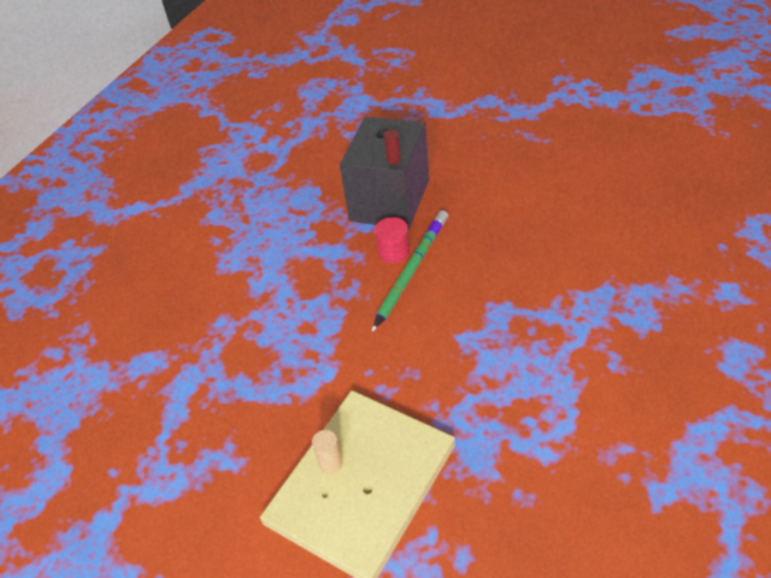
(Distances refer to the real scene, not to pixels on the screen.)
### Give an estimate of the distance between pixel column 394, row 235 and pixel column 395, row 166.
Approx. 2.1 inches.

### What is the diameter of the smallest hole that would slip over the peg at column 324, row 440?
Approx. 0.6 inches.

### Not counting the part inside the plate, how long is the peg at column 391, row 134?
Approx. 0.9 inches.

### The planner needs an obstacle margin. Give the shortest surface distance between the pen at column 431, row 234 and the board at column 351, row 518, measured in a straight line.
Approx. 2.2 inches.

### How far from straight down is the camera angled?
Approx. 43 deg.

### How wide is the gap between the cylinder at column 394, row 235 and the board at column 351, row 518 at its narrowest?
Approx. 5.0 inches.

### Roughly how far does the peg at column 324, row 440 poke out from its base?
Approx. 1.0 inches.

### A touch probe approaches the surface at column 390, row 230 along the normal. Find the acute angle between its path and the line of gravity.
Approx. 0 deg.

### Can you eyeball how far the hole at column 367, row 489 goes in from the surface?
Approx. 0.3 inches.

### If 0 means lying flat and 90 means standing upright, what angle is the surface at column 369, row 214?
Approx. 90 deg.

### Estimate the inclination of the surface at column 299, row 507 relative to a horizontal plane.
Approx. 0 deg.

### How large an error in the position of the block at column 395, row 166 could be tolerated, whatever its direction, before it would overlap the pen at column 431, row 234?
Approx. 0.7 inches.

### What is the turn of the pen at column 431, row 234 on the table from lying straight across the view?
Approx. 64 deg.

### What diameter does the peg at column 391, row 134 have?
Approx. 0.4 inches.

